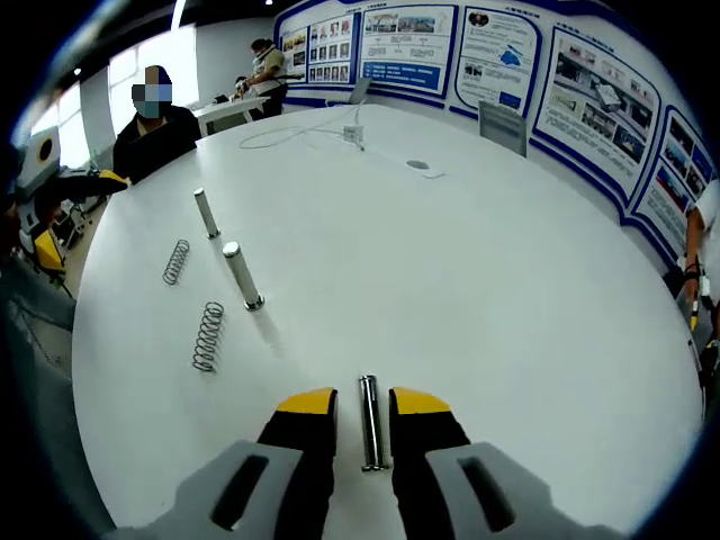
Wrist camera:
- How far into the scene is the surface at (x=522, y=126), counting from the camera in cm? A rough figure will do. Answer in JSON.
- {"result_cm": 101}
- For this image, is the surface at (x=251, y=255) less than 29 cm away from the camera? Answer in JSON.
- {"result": true}
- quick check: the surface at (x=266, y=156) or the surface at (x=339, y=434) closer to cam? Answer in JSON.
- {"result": "surface at (x=339, y=434)"}
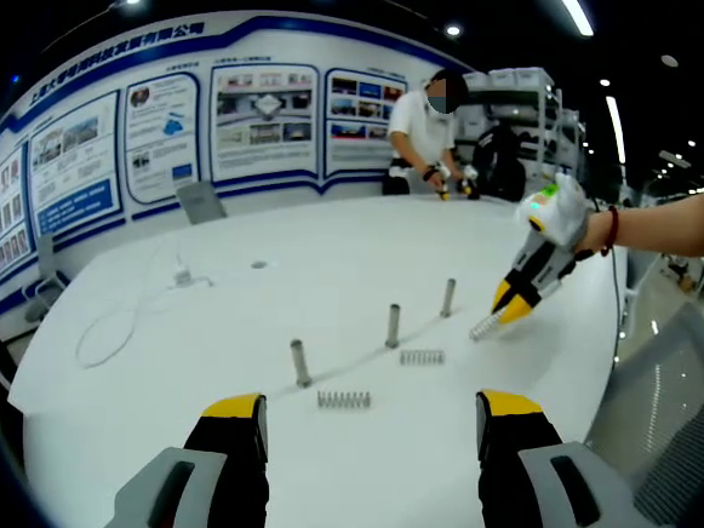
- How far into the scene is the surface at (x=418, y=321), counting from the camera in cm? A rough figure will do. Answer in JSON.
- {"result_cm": 35}
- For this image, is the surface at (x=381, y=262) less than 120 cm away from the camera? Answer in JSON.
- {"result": true}
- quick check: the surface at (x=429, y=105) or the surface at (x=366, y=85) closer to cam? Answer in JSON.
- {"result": "surface at (x=429, y=105)"}
